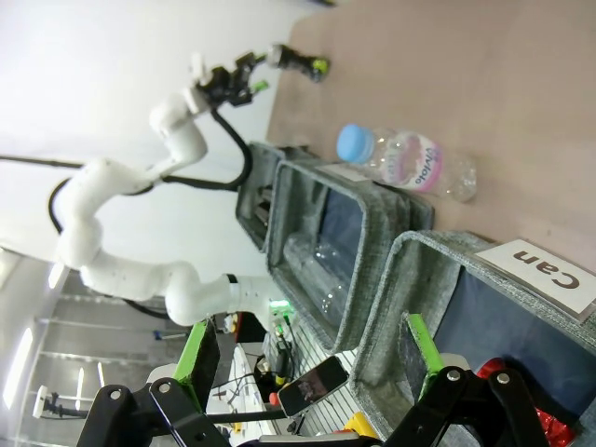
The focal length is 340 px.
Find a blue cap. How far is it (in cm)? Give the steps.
Pixel: (355, 140)
Endpoints: (350, 161), (360, 127)
Size in the image = √((360 - 350)² + (161 - 127)²) = 35 px
Actual size ≈ 3.0 cm
Depth = focal length × actual size / size in the image = 340 × 3.0 / 35 = 29.1 cm
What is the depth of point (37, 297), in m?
3.181
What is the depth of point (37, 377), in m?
2.651
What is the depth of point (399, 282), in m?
0.350
